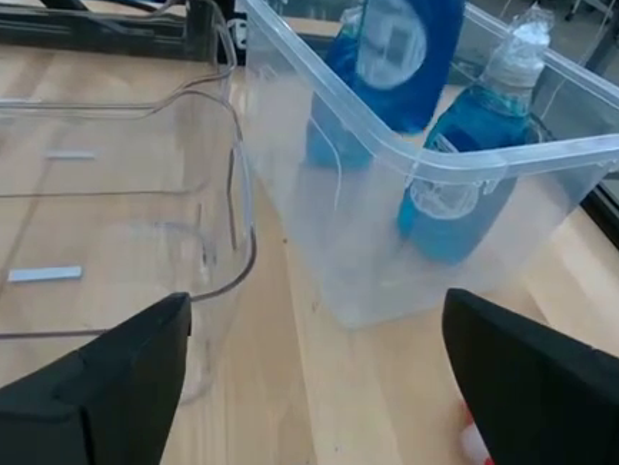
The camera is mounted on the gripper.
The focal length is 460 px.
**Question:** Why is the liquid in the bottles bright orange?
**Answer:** The liquid in the bottles is actually blue, not orange.

**Question:** What's the camera depth reading for pixel (268, 189)?
**Answer:** Roughly 38.3 centimeters.

**Question:** Range to pixel (56, 271)?
**Answer:** Roughly 28.9 centimeters.

**Question:** Calculate the distance from the bottle located at (400, 42) to pixel (318, 62).
**Answer:** Roughly 9.1 centimeters.

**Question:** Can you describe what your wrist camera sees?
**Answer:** My two dark gripper fingers are open above a light wooden surface. A clear plastic bin with bottles of blue liquid sits toward the right, and another clear container is on the left. A small part of a red and white object shows near the right finger.

**Question:** distance camera the bottle located at (400, 42)
**Answer:** Roughly 31.0 centimeters.

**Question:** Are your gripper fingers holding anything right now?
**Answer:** No, they're empty.

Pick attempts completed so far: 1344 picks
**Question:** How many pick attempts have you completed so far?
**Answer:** I have completed 1344 picks so far.

